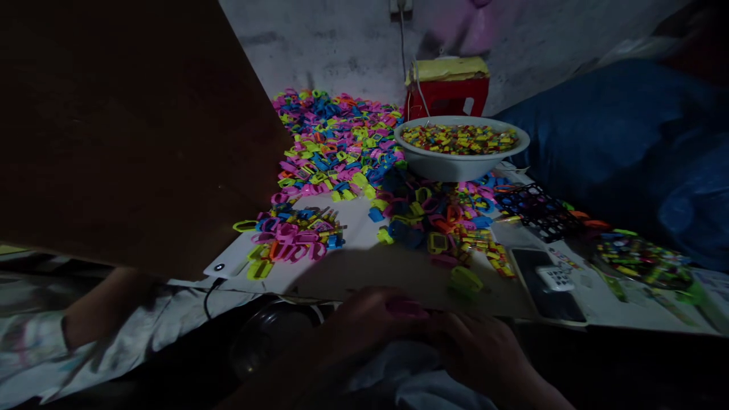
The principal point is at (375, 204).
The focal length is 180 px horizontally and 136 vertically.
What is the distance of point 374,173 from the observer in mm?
601

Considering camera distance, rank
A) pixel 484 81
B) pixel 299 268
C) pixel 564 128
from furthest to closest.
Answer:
pixel 484 81 > pixel 564 128 > pixel 299 268

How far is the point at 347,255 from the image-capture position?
44.1 centimetres

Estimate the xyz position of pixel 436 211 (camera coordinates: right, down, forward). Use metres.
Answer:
(0.153, 0.024, 0.451)

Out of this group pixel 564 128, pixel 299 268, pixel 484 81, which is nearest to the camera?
pixel 299 268

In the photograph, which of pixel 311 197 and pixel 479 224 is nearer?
pixel 479 224

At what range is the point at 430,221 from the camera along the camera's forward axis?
1.462ft

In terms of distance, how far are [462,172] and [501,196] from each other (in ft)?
0.458

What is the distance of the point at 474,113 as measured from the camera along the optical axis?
0.693m

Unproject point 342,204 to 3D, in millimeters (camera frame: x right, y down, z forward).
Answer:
(-106, 1, 577)

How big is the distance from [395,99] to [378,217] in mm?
1028

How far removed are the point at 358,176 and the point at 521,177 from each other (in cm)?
53.7

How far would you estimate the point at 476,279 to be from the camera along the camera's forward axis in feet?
1.146

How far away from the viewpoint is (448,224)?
16.94 inches

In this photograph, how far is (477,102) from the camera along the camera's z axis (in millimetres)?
670

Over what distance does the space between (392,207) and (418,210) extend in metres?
0.079

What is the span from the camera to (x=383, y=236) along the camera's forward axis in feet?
1.444

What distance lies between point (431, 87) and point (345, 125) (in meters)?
0.401

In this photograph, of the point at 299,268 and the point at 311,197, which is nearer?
the point at 299,268

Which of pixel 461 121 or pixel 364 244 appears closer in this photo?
pixel 364 244

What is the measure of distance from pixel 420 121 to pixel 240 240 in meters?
0.707

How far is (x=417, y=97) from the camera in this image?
665mm

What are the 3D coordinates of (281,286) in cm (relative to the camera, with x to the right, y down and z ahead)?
(-20.2, 23.3, 38.3)
